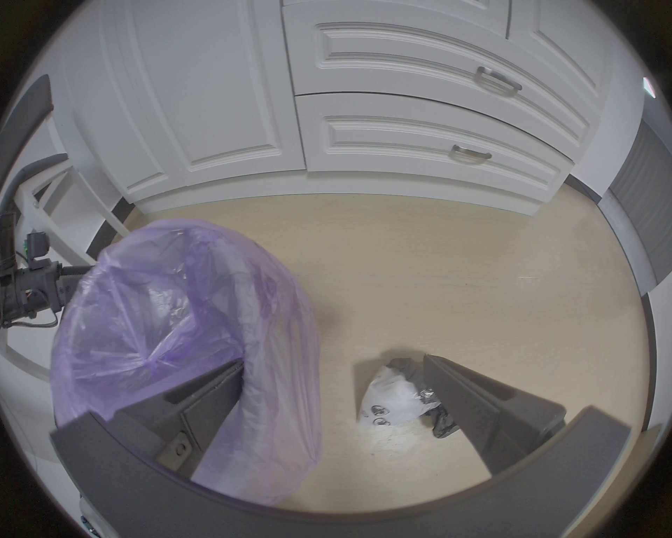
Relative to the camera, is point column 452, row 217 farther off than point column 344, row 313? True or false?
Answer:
True
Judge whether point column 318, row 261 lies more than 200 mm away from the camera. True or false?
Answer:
True
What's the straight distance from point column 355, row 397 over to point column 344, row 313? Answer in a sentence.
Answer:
The direct distance between point column 355, row 397 and point column 344, row 313 works out to 144 mm.
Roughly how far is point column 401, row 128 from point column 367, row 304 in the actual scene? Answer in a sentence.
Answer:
Point column 367, row 304 lies at a distance from point column 401, row 128 of about 371 mm.
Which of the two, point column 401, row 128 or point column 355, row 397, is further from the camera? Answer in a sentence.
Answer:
Of point column 401, row 128 and point column 355, row 397, the one with the larger depth is point column 401, row 128.
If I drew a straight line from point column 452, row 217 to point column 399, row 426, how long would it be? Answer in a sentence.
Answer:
Point column 399, row 426 lies at a distance from point column 452, row 217 of about 498 mm.
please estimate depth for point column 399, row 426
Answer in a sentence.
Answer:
The estimated depth of point column 399, row 426 from the camera is 221 mm.
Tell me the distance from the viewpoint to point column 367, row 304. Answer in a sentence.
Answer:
The z-distance from the camera to point column 367, row 304 is 331 mm.
